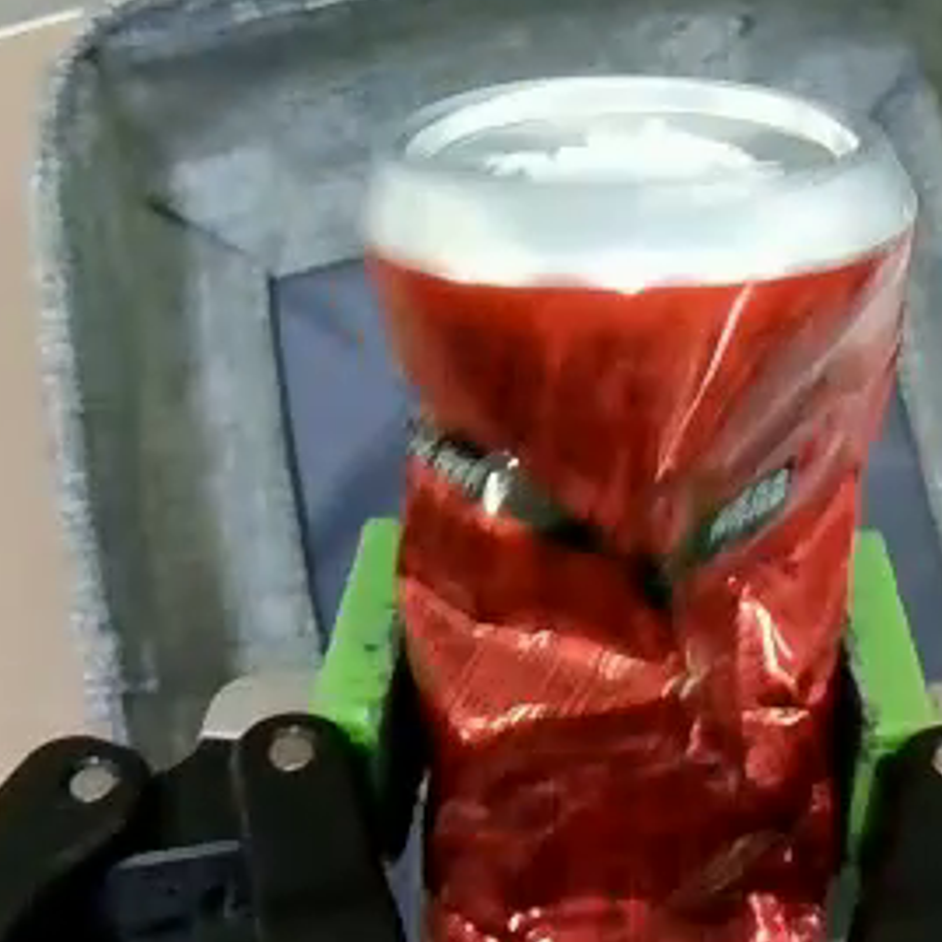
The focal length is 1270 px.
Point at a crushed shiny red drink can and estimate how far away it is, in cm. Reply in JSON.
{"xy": [639, 274], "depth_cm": 9.5}
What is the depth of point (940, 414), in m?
0.319
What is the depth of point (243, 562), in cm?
31.4
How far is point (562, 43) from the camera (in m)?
0.321
